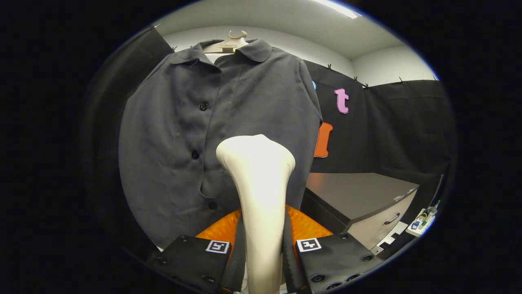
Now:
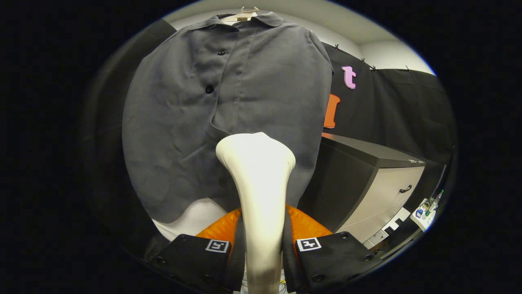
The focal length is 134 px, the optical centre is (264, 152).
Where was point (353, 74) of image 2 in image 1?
[345, 97]
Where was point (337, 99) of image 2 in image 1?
[330, 127]
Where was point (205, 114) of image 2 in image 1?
[193, 178]
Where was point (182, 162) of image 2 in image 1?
[178, 216]
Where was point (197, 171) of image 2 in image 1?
[192, 223]
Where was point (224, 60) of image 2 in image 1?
[206, 119]
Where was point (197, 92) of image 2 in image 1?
[183, 155]
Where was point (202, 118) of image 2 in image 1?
[190, 182]
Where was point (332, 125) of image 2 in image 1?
[324, 155]
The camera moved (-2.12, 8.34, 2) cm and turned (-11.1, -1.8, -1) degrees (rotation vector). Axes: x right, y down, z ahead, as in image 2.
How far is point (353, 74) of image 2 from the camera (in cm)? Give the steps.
Same point in image 1: (345, 97)
Lens distortion: too large to triangulate
Estimated depth ≈ 87.5 cm
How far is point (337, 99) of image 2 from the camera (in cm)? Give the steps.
Same point in image 1: (330, 127)
Lens distortion: too large to triangulate
Estimated depth ≈ 93.8 cm
